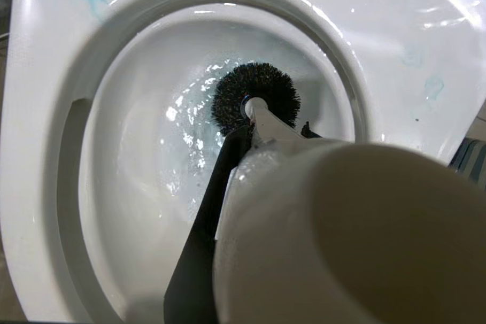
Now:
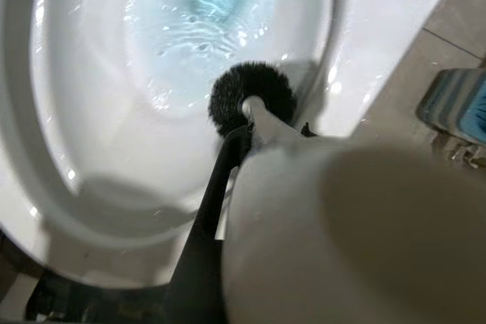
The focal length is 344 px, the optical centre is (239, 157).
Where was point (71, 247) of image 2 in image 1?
out of view
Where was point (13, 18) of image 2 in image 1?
[65, 173]
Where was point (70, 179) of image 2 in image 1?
[116, 304]
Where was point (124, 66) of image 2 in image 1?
[160, 185]
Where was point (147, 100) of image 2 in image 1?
[182, 214]
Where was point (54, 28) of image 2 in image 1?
[98, 168]
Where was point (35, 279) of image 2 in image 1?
out of view
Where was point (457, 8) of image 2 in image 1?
hidden
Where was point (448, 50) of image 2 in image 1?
hidden
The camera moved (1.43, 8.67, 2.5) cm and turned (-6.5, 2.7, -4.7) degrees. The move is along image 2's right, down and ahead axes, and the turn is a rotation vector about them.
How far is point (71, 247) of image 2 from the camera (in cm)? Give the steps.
Match in image 1: out of view, so can't triangulate
Depth ≈ 32.6 cm
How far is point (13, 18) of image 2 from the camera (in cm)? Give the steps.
Match in image 1: (65, 173)
Lens distortion: small
Corrected for the turn = (65, 173) rotated by (6.5, -2.7, 4.7) degrees = (44, 118)
Shift in y = 118 - 18 = 100 px
Pixels from centre = 118 - 157 = -39 px
Depth = (focal length * move down - pixels from centre * move ahead) / shift = (344 * 8.67 - (-39) * 2.5) / 100 = (2982.48 - (-97.5)) / 100 = 3079.98 / 100 = 30.8 cm
